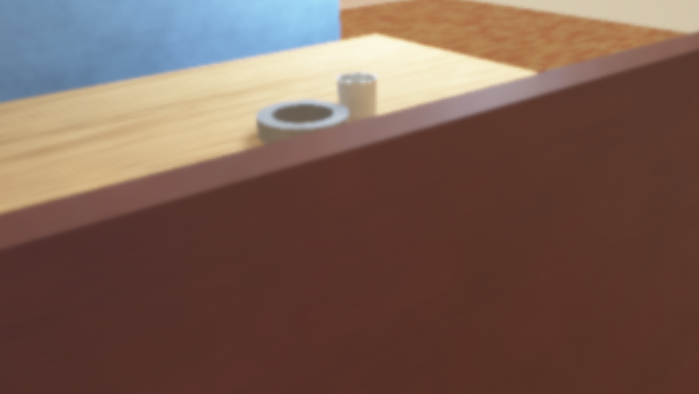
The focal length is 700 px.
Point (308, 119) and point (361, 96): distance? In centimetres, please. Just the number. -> 7.3
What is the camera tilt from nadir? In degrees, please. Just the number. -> 65
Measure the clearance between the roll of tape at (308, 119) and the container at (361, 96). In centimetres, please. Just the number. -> 1.3
